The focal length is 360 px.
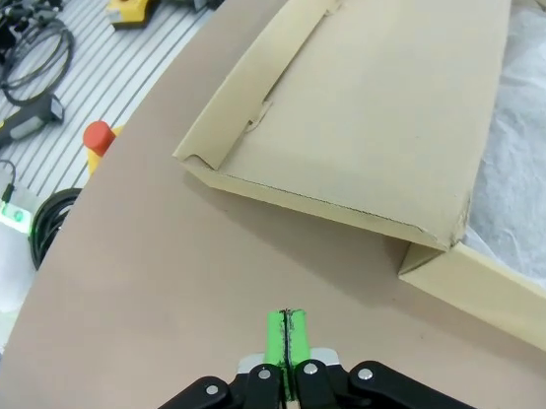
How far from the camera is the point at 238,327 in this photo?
0.274 m

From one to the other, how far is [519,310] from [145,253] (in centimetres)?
29.8

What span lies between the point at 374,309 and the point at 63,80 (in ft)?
2.137

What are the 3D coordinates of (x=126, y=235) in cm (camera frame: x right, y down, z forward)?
(-13.4, 2.7, 30.9)

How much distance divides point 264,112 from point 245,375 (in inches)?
10.49

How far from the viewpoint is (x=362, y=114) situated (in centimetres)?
24.7

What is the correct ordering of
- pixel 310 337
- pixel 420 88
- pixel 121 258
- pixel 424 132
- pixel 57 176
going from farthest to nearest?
pixel 57 176, pixel 121 258, pixel 310 337, pixel 420 88, pixel 424 132

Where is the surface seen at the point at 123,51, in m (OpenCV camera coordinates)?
(-0.275, -0.280, 0.577)

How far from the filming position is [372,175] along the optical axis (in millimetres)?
211

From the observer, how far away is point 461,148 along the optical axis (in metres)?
0.184

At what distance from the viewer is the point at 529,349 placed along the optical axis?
0.793ft

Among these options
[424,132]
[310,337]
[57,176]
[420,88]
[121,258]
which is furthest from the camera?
[57,176]

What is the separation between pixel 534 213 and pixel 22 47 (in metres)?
0.957

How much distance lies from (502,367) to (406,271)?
133 mm

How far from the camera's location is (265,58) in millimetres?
328

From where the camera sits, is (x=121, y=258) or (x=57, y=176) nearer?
(x=121, y=258)

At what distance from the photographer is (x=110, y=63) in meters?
0.570

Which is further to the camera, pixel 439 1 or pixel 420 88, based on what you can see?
pixel 439 1

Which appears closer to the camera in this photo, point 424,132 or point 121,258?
point 424,132

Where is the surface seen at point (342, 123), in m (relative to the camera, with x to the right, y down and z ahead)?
(0.051, -0.060, 0.255)

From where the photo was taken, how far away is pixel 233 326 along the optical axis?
0.901 ft

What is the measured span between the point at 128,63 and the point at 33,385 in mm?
520

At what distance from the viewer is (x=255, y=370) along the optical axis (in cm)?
10.1
